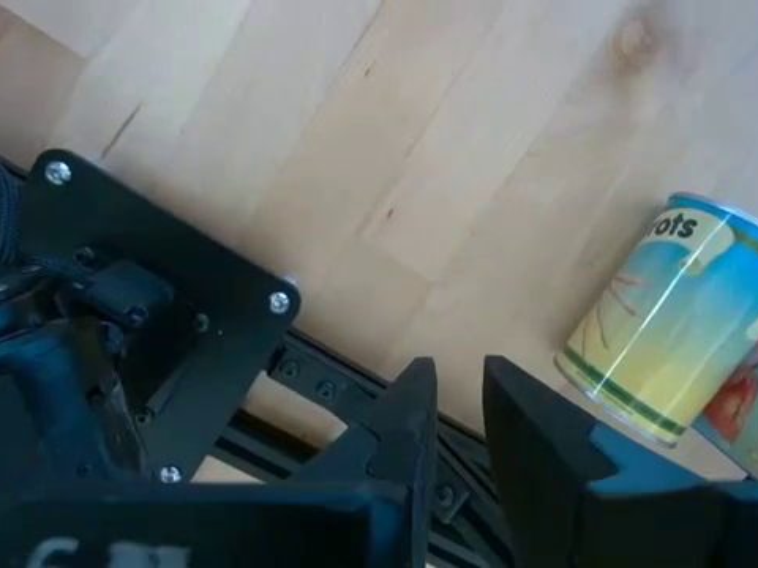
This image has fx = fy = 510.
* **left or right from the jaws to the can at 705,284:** right
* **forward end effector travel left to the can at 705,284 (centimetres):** 10.1
